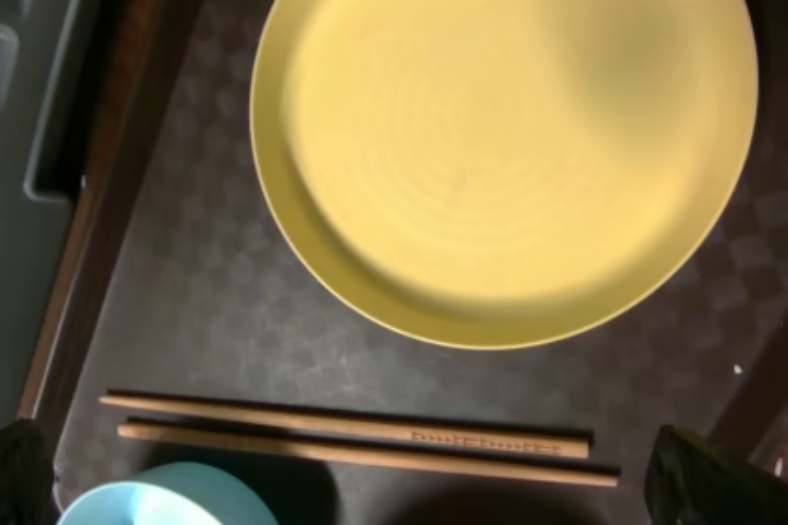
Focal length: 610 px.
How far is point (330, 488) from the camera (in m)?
0.288
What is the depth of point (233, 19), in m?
0.272
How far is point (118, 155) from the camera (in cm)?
29.9
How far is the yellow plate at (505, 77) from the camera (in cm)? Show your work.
Physical size ~ 18.5 cm
Edges: (252, 134), (749, 134)
Size in the image = 749 - 252 = 497 px
Depth = focal length * physical size / size in the image = 610 * 18.5 / 497 = 22.7 cm
